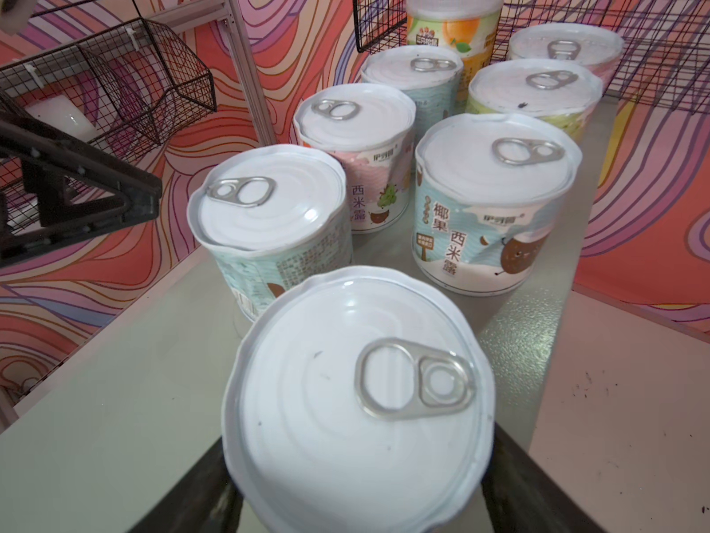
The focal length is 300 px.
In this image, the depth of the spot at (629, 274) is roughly 52.9 centimeters.
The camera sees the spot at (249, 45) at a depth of 69.3 centimeters.
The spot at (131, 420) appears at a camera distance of 14.5 centimeters.
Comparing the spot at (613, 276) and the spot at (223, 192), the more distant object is the spot at (613, 276).
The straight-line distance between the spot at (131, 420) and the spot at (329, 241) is 12.5 centimeters.
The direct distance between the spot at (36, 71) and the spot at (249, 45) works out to 39.9 centimeters.
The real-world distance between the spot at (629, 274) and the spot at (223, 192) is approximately 67.6 centimeters.
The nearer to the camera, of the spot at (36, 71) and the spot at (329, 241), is the spot at (329, 241).
